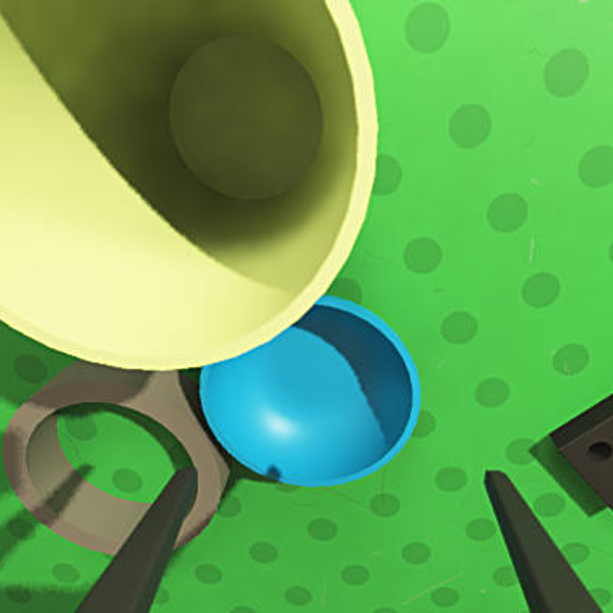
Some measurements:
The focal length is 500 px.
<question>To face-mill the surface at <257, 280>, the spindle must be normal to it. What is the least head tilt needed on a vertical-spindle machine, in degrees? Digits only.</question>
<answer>83</answer>
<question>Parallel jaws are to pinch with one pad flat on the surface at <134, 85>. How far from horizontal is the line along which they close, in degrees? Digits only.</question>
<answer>7</answer>
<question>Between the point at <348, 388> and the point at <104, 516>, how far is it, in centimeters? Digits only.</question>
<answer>13.8</answer>
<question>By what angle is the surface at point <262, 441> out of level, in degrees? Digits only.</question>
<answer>61</answer>
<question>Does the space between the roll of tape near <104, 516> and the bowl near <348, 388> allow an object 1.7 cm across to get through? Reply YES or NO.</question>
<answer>NO</answer>
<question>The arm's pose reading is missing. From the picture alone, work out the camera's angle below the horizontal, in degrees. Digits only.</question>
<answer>67</answer>
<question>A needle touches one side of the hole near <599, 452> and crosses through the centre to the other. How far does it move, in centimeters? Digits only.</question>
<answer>1.1</answer>
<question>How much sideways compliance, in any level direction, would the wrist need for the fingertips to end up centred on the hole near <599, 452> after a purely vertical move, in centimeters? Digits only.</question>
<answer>12.7</answer>
